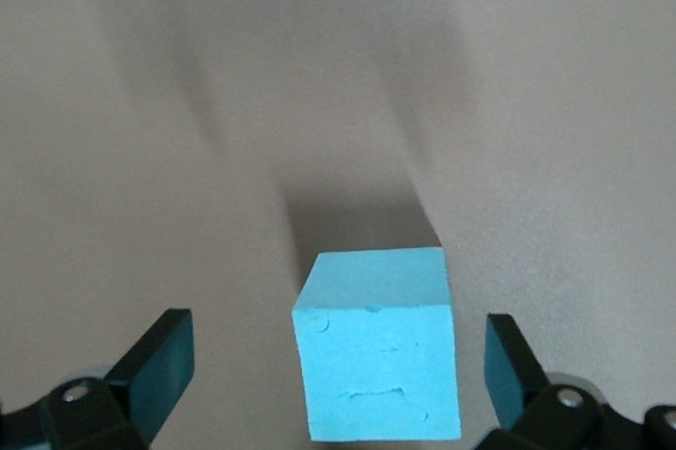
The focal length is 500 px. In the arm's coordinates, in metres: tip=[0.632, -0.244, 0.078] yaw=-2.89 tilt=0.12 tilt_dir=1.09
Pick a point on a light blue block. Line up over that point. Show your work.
Light blue block: at (372, 311)
Spot straight below the gripper: (353, 289)
Error right in the picture: about 0.008 m
Error up in the picture: about -0.003 m
Picture right, in the arm's axes = (cos(yaw), sin(yaw)) = (cos(-2.89), sin(-2.89)) = (-0.969, -0.249)
Picture up, in the arm's axes = (-sin(yaw), cos(yaw)) = (0.249, -0.969)
Move = error right * picture right + error up * picture up = 0.008 * (-0.969, -0.249) + (-0.003) * (0.249, -0.969) = (-0.008, 0.001) m
Target = tip + move = (0.632, -0.244) + (-0.008, 0.001) = (0.624, -0.243) m
Distance to move = sqrt((-0.008)^2 + 0.001^2) = 0.008 m
Lined up already (within 0.02 m)? 0.008 < 0.02, so yes
